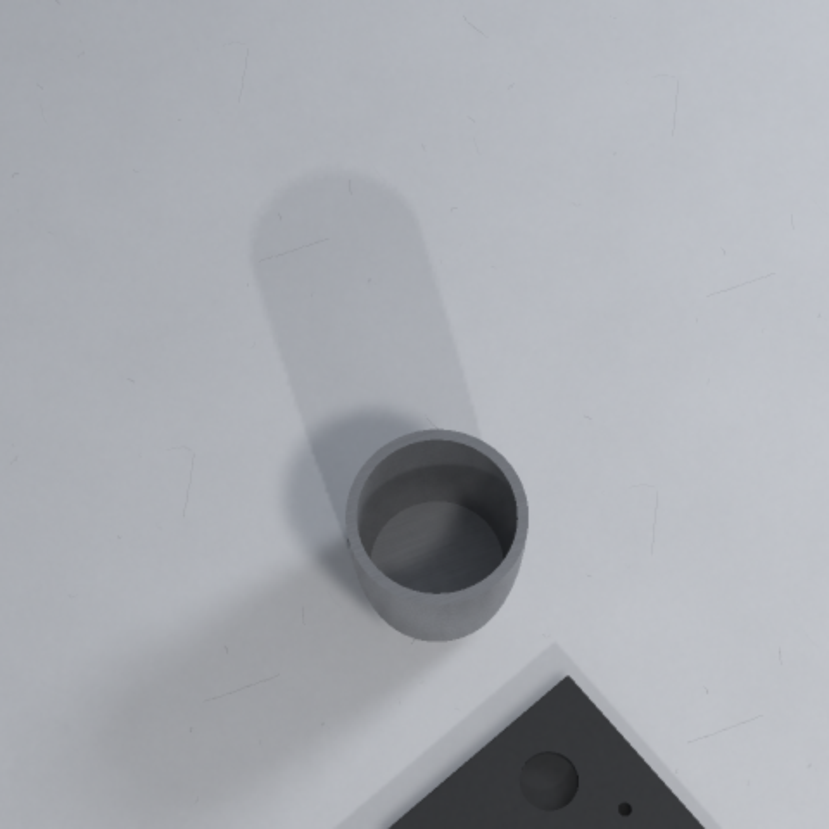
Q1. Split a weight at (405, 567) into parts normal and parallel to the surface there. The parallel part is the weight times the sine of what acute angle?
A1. 0°

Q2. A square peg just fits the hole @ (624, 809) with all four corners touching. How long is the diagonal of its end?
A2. 0.5 centimetres

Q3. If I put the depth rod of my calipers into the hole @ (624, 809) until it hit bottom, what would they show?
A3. 0.6 centimetres

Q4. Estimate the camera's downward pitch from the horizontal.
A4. 70°

